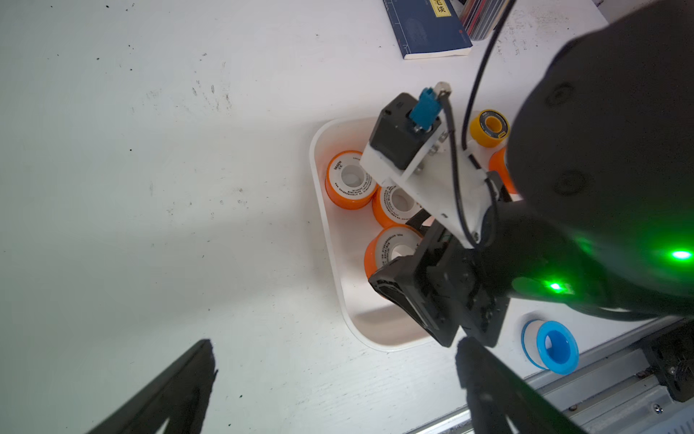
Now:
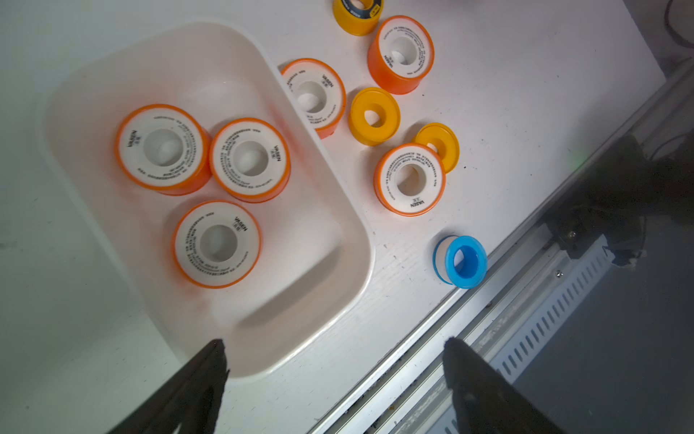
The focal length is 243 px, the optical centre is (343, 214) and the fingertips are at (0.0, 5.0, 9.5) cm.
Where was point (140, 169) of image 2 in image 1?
[336, 183]
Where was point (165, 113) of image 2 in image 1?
[359, 157]
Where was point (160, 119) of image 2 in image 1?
[355, 160]
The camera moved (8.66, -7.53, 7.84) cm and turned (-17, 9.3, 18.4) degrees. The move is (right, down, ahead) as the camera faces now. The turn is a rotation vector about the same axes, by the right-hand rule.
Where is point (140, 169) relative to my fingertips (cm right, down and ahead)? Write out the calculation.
Match in image 1: (336, 183)
Lens distortion: small
Without the rotation = (336, 183) rotated by (17, -9.3, -18.4) degrees = (271, 115)
Parallax in x = 271 - 140 = 131 px
Pixels from centre = 271 - 343 = -72 px
Depth = (focal length × move right - pixels from centre × move ahead) / parallax = (243 × 8.66 - (-72) × 7.84) / 131 = (2104.38 - (-564.48)) / 131 = 2668.86 / 131 = 20.4 cm
Right of the camera ≈ -17.1 cm
Down from the camera ≈ -3.5 cm
From the fingertips = (right, down, depth) - fingertips = (-17.1, -3.5, 20.4) - (0.0, 5.0, 9.5) = (-17.1, -8.5, 10.9) cm
Would closing now pinch that exact spot? no
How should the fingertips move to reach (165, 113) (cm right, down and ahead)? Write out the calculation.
Match in image 1: (359, 157)
Lens distortion: small
Without the rotation = (359, 157) rotated by (17, -9.3, -18.4) degrees = (285, 77)
Parallax in x = 285 - 165 = 120 px
Pixels from centre = 285 - 343 = -58 px
Depth = (focal length × move right - pixels from centre × move ahead) / parallax = (243 × 8.66 - (-58) × 7.84) / 120 = (2104.38 - (-454.72)) / 120 = 2559.1 / 120 = 21.3 cm
Right of the camera ≈ -15.7 cm
Down from the camera ≈ -8.3 cm
From the fingertips = (right, down, depth) - fingertips = (-15.7, -8.3, 21.3) - (0.0, 5.0, 9.5) = (-15.7, -13.3, 11.8) cm
Would closing now pinch that exact spot? no
